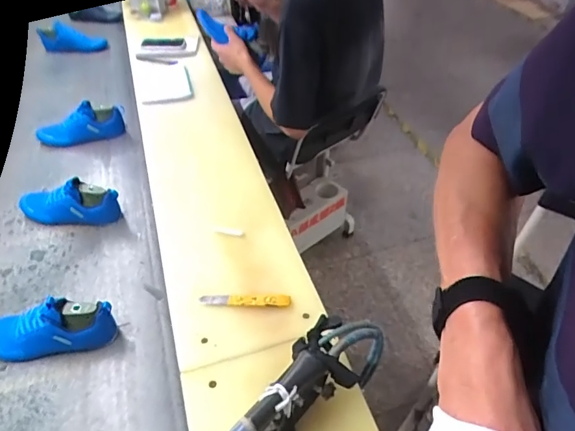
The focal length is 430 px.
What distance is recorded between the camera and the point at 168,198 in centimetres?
101.1

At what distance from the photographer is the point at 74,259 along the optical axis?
96.4 cm

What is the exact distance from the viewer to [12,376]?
0.762 metres

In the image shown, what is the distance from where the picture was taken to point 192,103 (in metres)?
1.340

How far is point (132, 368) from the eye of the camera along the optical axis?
775 millimetres

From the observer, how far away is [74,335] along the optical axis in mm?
765

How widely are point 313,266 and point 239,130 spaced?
0.847 m

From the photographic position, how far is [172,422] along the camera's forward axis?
706 mm

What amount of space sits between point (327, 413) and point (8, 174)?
1094 millimetres

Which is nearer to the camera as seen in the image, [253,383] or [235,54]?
[253,383]

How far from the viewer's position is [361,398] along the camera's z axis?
2.142 ft

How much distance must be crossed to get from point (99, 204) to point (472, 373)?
93.1cm

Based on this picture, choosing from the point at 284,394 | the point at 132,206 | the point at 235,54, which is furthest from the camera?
the point at 235,54

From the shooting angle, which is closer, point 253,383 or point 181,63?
point 253,383

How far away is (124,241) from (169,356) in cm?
35.2

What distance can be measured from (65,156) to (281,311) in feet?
2.818

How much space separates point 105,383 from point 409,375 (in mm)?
1049

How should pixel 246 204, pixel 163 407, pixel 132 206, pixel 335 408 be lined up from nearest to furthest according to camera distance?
pixel 335 408, pixel 163 407, pixel 246 204, pixel 132 206

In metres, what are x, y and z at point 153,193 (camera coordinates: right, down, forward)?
(-0.321, -0.054, 1.032)

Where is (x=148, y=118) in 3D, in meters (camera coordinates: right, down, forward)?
(-0.420, -0.293, 1.302)

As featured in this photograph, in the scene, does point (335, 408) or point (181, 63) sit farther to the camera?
point (181, 63)

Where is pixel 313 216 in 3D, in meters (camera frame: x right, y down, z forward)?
(0.100, 0.004, 1.681)

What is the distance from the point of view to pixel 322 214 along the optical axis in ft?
5.792
